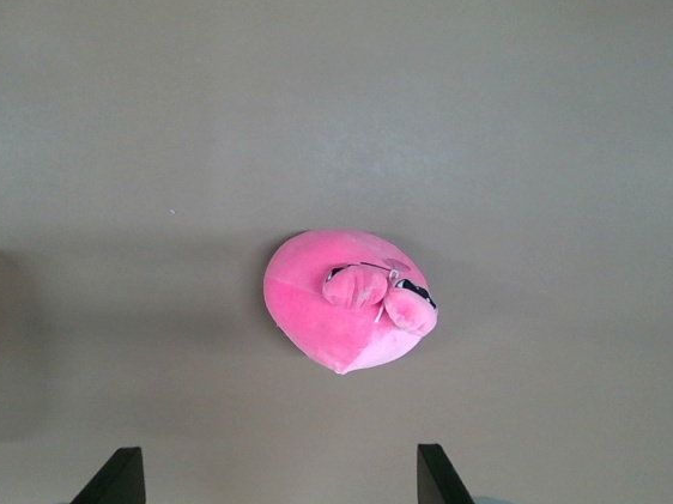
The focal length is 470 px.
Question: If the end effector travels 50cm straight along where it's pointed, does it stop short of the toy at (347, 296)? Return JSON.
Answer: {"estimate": false}

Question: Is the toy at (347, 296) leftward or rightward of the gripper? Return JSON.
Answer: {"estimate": "right"}

